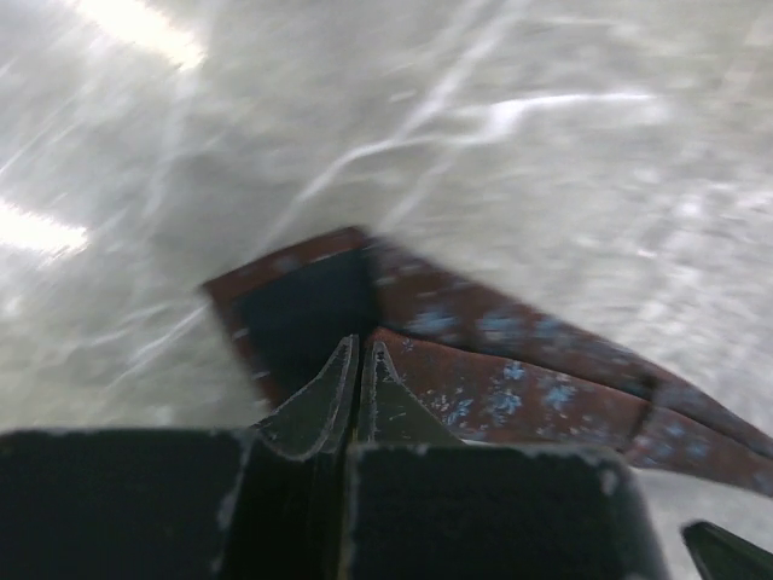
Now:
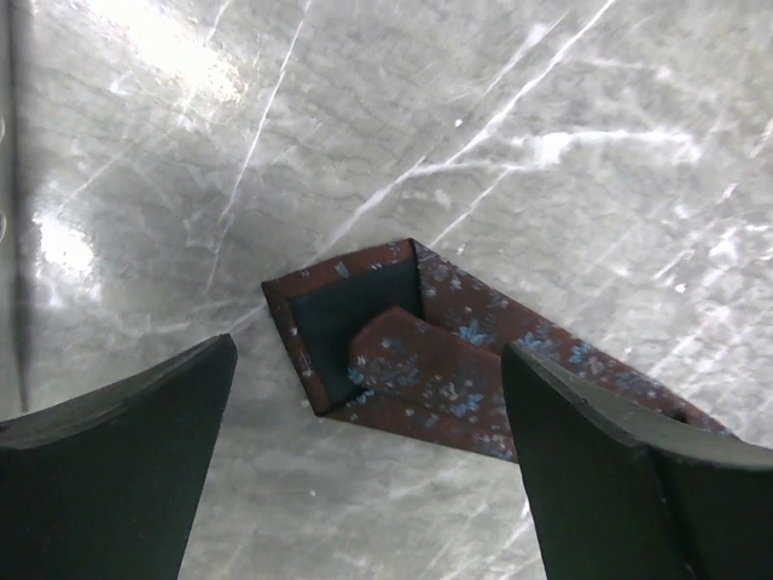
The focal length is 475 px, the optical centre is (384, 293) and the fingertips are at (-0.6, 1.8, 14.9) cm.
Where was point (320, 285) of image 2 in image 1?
[264, 281]
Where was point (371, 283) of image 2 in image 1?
[318, 275]
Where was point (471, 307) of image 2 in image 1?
[428, 292]
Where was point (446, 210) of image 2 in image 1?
[396, 191]
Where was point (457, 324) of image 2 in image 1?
[415, 311]
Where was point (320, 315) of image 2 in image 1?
[269, 311]
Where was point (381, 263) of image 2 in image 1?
[323, 255]
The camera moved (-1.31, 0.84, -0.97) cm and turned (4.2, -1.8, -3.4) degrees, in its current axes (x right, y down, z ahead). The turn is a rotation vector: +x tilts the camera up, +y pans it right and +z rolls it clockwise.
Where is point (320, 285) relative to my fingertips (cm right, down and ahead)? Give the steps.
In image 1: (264, 281)
Lens distortion: small
Without the rotation = (264, 281) rotated by (-4.2, 1.8, 3.4) degrees = (280, 309)
Shift in x = 280 - 320 = -40 px
Pixels from centre = 280 - 384 = -104 px
Depth = (focal length * move right - pixels from centre * move ahead) / shift = (475 * (-1.31) - (-104) * (-0.97)) / (-40) = (-622.25 - 100.88) / (-40) = -723.13 / (-40) = 18.1 cm
Right of the camera = (x - centre x) * depth / focal length = (320 - 384) * 18.1 / 475 = -2.4 cm
Down from the camera = (y - centre y) * depth / focal length = (285 - 293) * 18.1 / 475 = -0.3 cm
Offset = (right, down, depth) - fingertips = (-2.4, -0.3, 18.1) - (-0.6, 1.8, 14.9) = (-1.8, -2.1, 3.2) cm
Is that point where the fingertips would close? no
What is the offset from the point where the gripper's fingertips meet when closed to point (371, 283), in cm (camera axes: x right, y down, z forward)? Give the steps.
In image 1: (318, 275)
Lens distortion: small
Without the rotation = (318, 275) rotated by (-4.2, 1.8, 3.4) degrees = (333, 306)
Shift in x = 333 - 371 = -38 px
Pixels from centre = 333 - 384 = -51 px
Depth = (focal length * move right - pixels from centre * move ahead) / shift = (475 * (-1.31) - (-51) * (-0.97)) / (-38) = (-622.25 - 49.47) / (-38) = -671.72 / (-38) = 17.7 cm
Right of the camera = (x - centre x) * depth / focal length = (371 - 384) * 17.7 / 475 = -0.5 cm
Down from the camera = (y - centre y) * depth / focal length = (283 - 293) * 17.7 / 475 = -0.4 cm
Offset = (right, down, depth) - fingertips = (-0.5, -0.4, 17.7) - (-0.6, 1.8, 14.9) = (0.1, -2.2, 2.8) cm
Is that point where the fingertips would close? no
